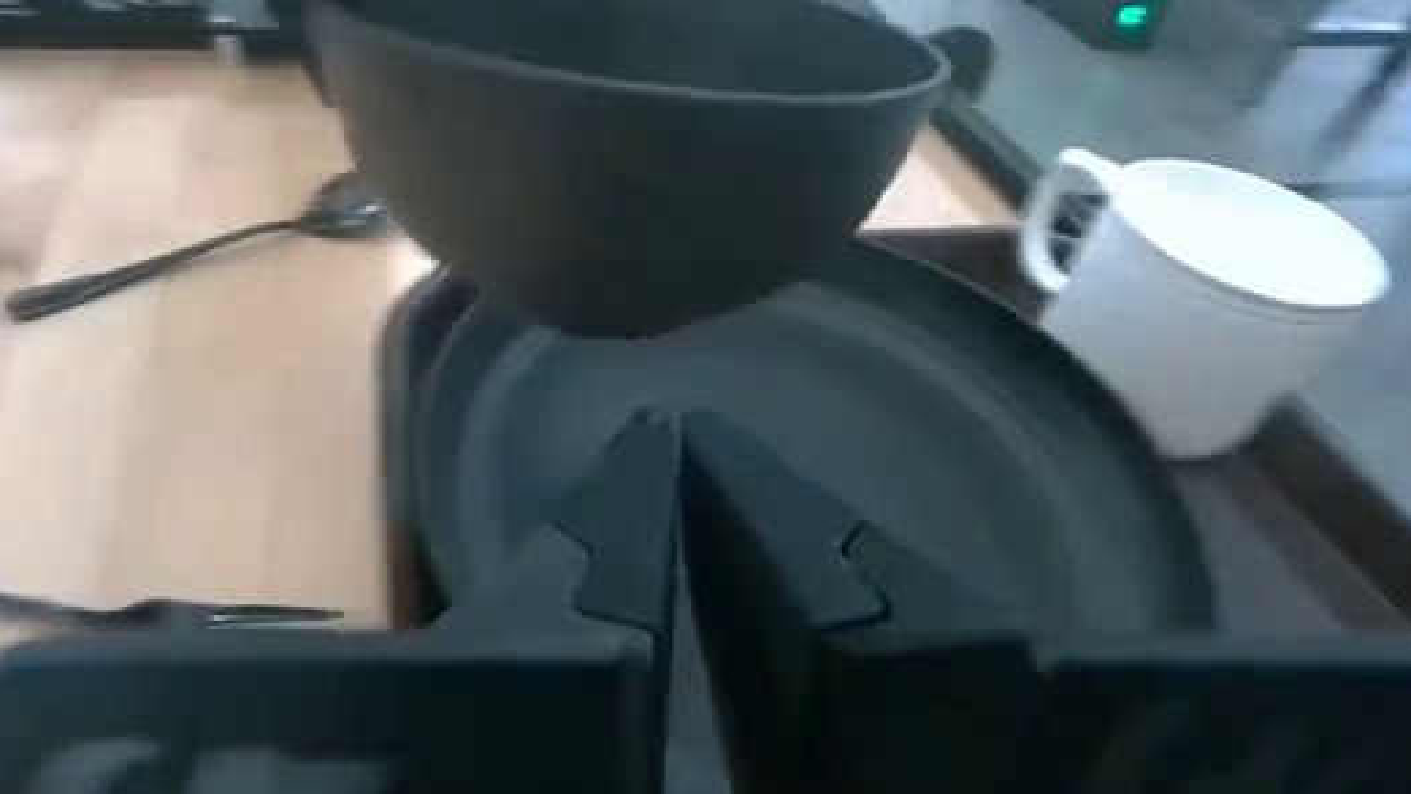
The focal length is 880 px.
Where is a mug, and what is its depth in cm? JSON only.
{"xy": [1228, 275], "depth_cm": 28.7}
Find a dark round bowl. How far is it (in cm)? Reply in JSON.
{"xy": [632, 123], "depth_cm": 14.7}
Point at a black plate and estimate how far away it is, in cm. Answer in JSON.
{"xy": [919, 399], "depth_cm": 34.7}
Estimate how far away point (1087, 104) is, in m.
2.875
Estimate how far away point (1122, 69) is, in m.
3.122
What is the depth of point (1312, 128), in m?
2.908
